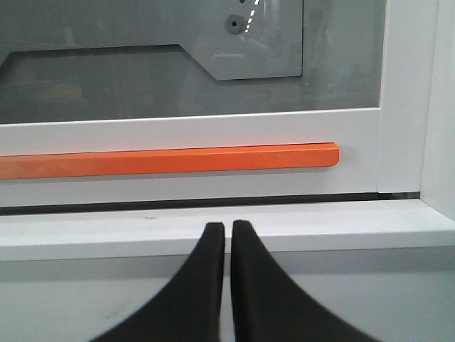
What's the distance to the white upright frame post from the camera position?

40.3 centimetres

Which way is the orange handle, left or right of the gripper jaws?

left

how far ahead of the gripper tips is the orange handle along its axis

27.9 centimetres

What's the lateral misalignment of the white upright frame post relative to the jaws?

right by 20.5 centimetres

